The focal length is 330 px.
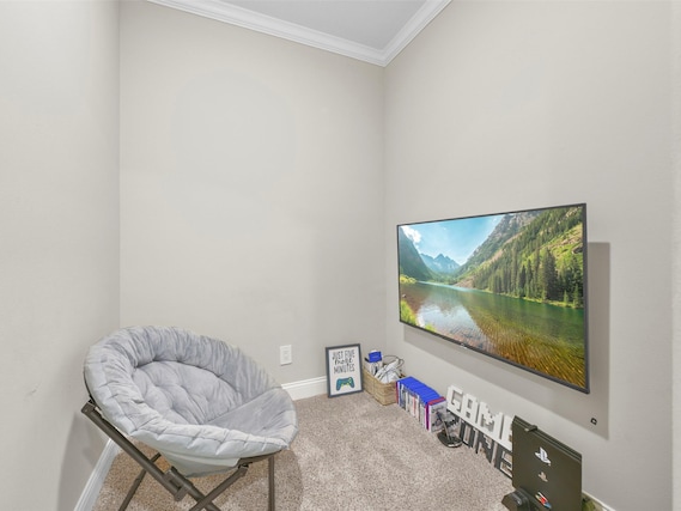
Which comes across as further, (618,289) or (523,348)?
(523,348)

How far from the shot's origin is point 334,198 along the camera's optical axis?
256cm

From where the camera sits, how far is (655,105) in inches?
44.7

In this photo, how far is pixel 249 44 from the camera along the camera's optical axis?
91.1 inches

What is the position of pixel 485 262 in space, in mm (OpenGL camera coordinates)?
(748, -37, -1689)

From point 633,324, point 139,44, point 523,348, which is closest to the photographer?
point 633,324

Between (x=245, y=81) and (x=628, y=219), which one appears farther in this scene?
(x=245, y=81)

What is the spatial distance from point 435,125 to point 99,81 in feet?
6.16

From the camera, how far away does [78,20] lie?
4.51ft

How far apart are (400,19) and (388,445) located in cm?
273

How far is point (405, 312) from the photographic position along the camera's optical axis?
2.37 m

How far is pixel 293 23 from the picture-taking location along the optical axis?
234cm

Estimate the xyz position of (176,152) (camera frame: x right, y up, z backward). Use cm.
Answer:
(-104, 65, -213)

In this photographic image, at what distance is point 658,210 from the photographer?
1.13m

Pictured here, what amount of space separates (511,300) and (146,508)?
1857mm

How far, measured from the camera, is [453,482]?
5.09ft

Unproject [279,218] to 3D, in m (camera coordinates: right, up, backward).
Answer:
(-0.44, 0.27, -2.39)

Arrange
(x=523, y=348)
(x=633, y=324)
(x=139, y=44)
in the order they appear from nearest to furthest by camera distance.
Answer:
(x=633, y=324) → (x=523, y=348) → (x=139, y=44)

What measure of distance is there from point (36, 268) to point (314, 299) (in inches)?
64.8

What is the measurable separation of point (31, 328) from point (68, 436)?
0.55 meters

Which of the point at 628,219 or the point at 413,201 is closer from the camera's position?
the point at 628,219

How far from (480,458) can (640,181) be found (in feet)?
4.85

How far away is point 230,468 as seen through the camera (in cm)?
114
